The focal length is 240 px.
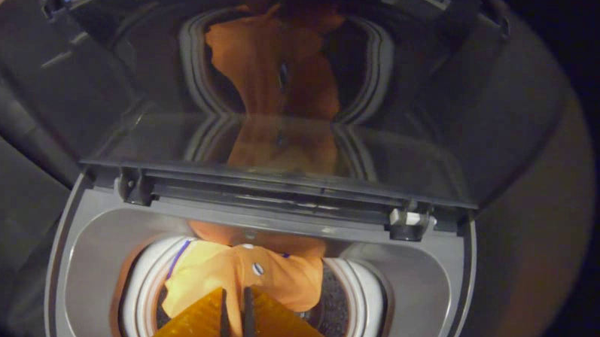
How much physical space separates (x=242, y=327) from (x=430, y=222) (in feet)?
0.475

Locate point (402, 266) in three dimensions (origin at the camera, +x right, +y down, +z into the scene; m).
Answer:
(0.086, 0.083, 0.164)

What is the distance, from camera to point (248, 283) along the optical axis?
0.126 metres

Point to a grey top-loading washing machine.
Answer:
[83,273]

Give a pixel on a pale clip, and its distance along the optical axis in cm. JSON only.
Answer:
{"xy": [410, 220], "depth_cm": 15.4}

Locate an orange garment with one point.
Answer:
(244, 271)

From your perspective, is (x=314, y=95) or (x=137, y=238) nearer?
(x=314, y=95)

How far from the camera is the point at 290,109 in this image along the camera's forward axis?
0.360ft

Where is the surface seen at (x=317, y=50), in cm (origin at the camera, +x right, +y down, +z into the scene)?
(1.0, -5.3, 8.5)

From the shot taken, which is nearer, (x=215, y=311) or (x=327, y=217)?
(x=215, y=311)

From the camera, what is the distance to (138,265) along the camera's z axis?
164 millimetres

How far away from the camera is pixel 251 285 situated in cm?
12.6

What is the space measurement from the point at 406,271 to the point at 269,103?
0.168 meters

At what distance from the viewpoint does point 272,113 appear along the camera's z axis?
0.112m

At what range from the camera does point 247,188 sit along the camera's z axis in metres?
0.155

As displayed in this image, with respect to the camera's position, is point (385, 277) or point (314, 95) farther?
point (385, 277)

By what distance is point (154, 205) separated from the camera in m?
0.149

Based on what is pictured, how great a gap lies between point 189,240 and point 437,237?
0.204m

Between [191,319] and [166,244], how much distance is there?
0.404ft

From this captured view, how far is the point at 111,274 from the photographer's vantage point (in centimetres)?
14.3
